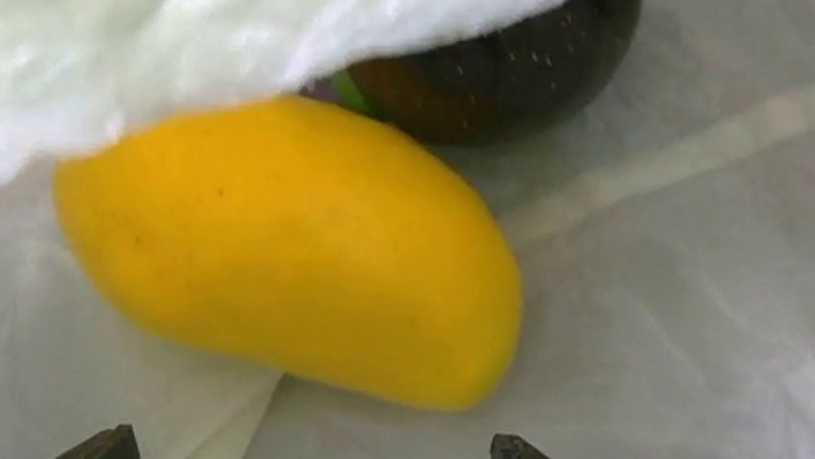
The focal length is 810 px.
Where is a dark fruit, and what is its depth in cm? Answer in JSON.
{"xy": [495, 66], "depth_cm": 17.7}
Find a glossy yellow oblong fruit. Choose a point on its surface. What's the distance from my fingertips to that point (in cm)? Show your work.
Where the fingertips would meet: at (307, 452), depth ≈ 14.9 cm
Glossy yellow oblong fruit: at (290, 252), depth ≈ 16.6 cm
Forward = object depth - fingertip depth = 16.6 - 14.9 = 1.7 cm
Right of the fingertips ≈ -0.4 cm
Down from the fingertips ≈ -3.9 cm
Total distance = √(forward² + right² + down²) = √(1.7² + (-0.4)² + (-3.9)²) = 4.3 cm
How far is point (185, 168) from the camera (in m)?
0.169
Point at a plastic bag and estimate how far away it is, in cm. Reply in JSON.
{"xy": [746, 392], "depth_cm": 17.9}
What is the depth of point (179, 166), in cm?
17.0
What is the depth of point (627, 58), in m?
0.190
